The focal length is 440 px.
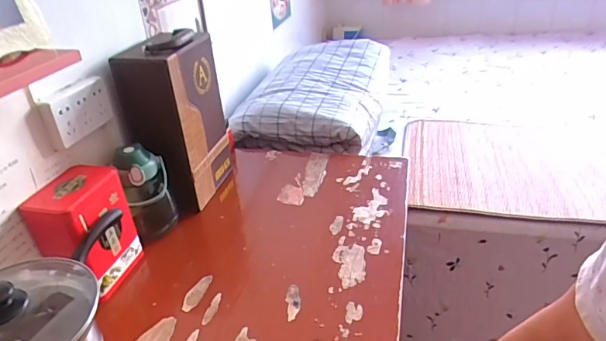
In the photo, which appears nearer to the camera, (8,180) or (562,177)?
(8,180)

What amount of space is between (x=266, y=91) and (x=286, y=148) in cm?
21.5

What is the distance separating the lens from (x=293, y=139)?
4.014 ft

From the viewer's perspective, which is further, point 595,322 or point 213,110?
point 213,110

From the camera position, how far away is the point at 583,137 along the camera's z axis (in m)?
1.457

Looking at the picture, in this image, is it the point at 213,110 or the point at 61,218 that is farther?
the point at 213,110

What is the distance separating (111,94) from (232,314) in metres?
0.477

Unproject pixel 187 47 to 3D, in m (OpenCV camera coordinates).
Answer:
(-0.227, -0.241, 0.872)

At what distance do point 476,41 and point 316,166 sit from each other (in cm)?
138.7

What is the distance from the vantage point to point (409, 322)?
140.3cm

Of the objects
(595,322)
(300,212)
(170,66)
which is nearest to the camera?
(595,322)

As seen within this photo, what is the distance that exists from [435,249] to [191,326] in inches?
29.48

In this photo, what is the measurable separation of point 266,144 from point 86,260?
0.629 meters

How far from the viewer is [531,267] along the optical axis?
1198mm

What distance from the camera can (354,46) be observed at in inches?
61.21

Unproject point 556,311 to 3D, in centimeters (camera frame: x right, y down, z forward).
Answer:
(20.4, 11.4, 35.9)

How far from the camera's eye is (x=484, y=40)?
2088 millimetres

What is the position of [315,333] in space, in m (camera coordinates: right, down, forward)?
(0.020, 0.252, 0.687)

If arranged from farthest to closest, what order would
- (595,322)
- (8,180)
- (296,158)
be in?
(296,158), (8,180), (595,322)

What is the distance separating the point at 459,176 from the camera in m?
1.299

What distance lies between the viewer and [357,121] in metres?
1.193

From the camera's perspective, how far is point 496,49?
2.066 metres

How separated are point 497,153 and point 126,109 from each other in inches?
42.44
